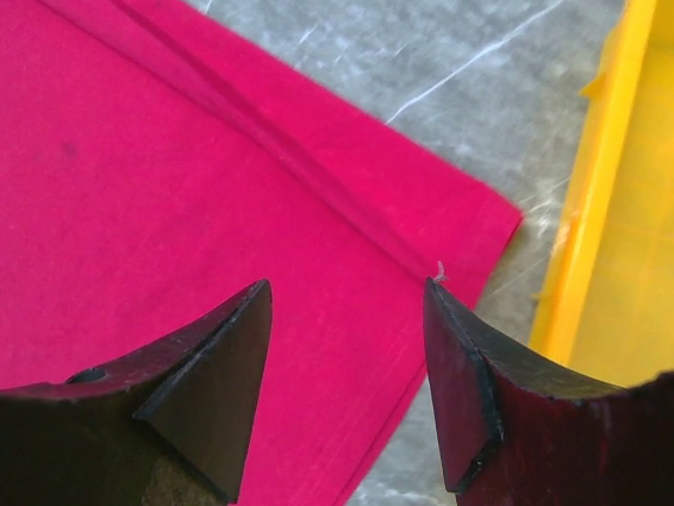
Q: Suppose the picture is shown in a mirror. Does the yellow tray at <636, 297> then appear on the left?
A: yes
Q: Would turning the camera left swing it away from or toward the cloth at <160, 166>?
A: toward
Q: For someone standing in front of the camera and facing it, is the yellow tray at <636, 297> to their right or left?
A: left
